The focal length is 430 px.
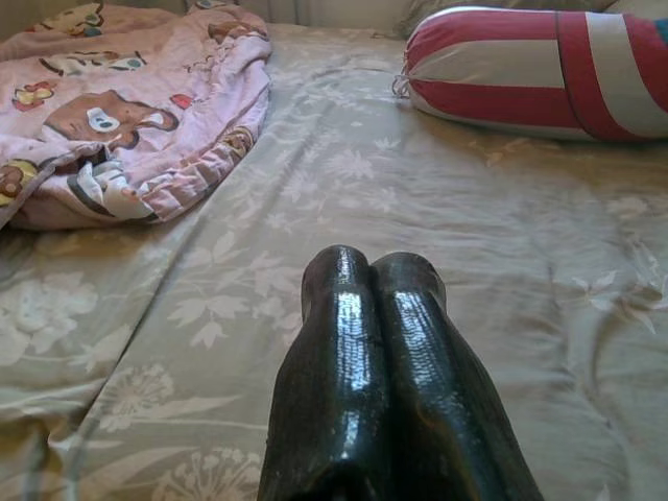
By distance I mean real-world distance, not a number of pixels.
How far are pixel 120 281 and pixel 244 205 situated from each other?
18.9cm

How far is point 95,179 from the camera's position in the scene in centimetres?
50.7

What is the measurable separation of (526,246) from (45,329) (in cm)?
53.8

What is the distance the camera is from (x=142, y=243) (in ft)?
1.634

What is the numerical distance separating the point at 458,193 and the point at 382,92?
0.421 meters

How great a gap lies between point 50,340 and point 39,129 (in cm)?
45.1

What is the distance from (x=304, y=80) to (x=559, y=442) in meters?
0.872

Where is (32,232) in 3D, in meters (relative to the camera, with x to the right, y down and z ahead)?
(-0.357, -0.023, 0.497)

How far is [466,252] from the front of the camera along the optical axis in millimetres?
517

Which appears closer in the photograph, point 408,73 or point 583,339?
point 583,339

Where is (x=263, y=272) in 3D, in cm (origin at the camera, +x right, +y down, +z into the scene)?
(-7.9, 2.5, 47.4)

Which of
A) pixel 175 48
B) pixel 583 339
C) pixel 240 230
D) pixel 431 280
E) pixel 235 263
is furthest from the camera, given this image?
pixel 175 48

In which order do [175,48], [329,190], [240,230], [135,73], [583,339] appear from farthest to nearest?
[175,48] > [135,73] > [329,190] > [240,230] > [583,339]

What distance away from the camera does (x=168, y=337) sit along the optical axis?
1.306 ft

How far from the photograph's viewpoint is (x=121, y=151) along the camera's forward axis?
2.071 ft

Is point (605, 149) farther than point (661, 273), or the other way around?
point (605, 149)

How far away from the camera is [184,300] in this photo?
0.436m

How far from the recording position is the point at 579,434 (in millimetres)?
341

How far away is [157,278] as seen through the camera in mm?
457

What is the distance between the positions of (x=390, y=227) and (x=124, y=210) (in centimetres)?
32.5

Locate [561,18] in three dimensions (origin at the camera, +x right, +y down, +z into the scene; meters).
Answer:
(0.383, -0.393, 0.701)

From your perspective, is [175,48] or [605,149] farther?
[175,48]

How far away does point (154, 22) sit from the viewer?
112.9cm
